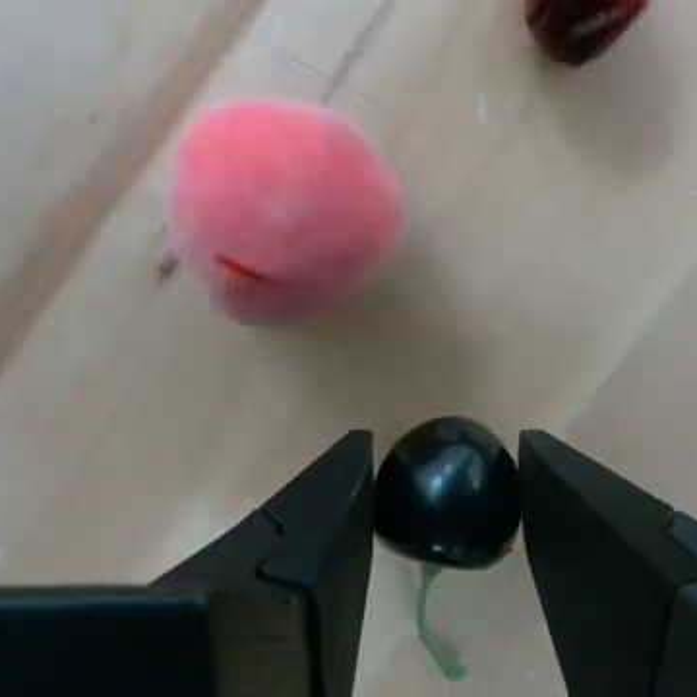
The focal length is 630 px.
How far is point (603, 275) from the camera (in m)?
0.117
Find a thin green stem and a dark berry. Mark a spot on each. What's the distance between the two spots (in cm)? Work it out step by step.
Thin green stem: pixel (446, 659), depth ≈ 12.5 cm
Dark berry: pixel (448, 492), depth ≈ 9.9 cm
Gap in the image plane ≈ 3.9 cm
Depth gap = 12.5 − 9.9 = 2.6 cm
Distance = √(gap in the image plane² + depth gap²) = √(3.9² + 2.6²) = 4.7 cm
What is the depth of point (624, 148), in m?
0.113
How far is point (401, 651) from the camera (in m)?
0.123
